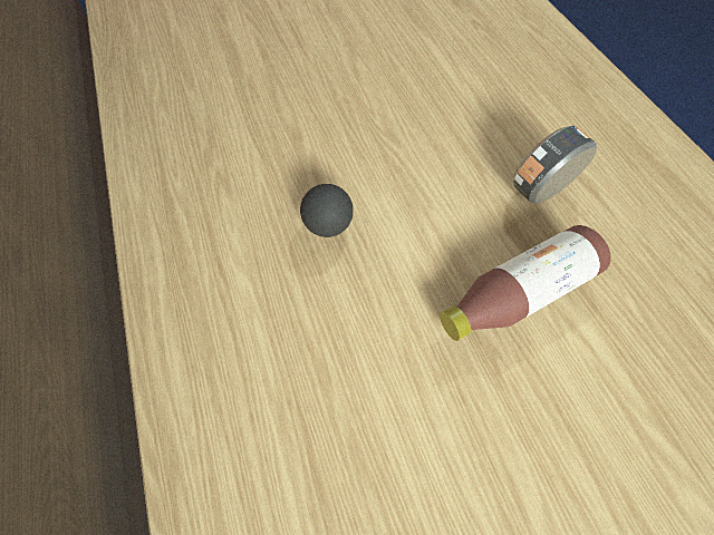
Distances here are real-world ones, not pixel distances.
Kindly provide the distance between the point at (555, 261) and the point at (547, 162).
Around 10.7 cm.
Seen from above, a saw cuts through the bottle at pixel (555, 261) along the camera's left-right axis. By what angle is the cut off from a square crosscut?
Around 60°.
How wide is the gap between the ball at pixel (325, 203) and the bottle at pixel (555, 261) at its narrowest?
Around 13.1 cm.
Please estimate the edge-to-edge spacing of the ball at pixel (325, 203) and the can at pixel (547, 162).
Around 18.0 cm.
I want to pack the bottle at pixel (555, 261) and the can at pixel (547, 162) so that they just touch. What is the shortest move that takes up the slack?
Around 4.7 cm.
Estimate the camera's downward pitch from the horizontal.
Around 63°.
